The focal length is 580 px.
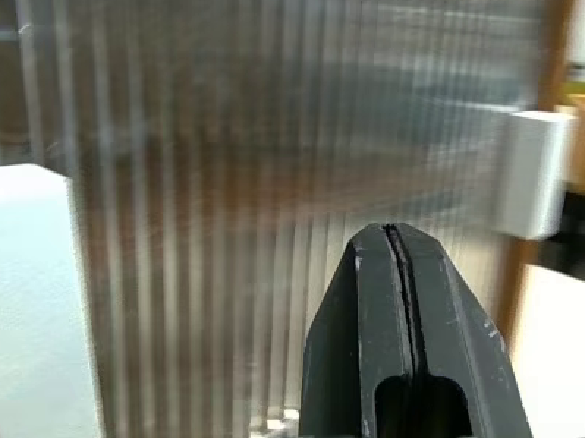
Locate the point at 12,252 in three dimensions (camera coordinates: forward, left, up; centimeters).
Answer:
(11.6, 5.4, -0.6)

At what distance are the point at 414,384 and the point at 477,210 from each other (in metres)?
0.255

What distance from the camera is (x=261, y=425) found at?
233 millimetres

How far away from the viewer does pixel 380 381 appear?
66 millimetres

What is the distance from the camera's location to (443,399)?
6.7 centimetres

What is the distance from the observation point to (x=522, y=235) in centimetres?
31.0

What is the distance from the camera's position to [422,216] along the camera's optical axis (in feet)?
0.911

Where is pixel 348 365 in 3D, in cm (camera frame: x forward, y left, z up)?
(6.9, -0.7, -1.8)

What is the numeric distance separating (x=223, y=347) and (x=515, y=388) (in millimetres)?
157

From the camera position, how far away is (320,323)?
3.20 inches

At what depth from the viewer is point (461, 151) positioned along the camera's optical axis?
0.281m

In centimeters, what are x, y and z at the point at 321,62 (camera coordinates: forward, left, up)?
(20.5, -1.1, 5.6)

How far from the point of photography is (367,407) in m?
0.063

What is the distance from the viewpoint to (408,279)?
82 millimetres

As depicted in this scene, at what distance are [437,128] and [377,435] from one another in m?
0.217
